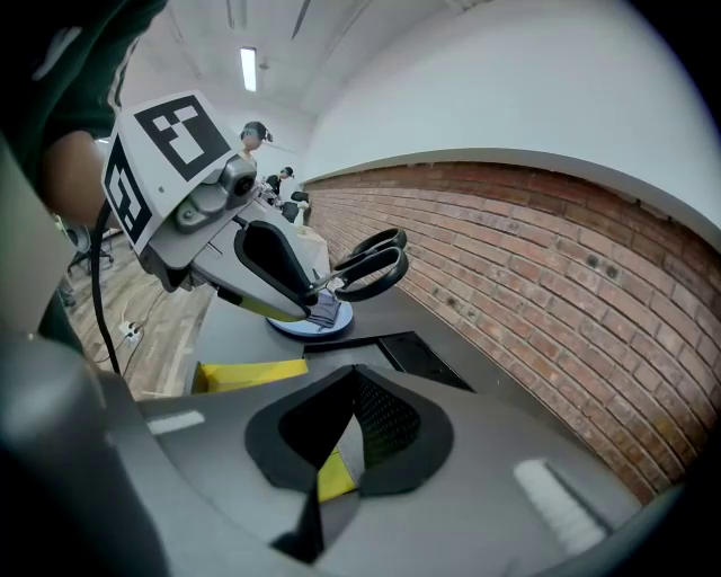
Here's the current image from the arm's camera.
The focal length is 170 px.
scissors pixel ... [367, 265]
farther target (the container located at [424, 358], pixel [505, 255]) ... pixel [505, 255]
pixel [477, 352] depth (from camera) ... 52.4 cm
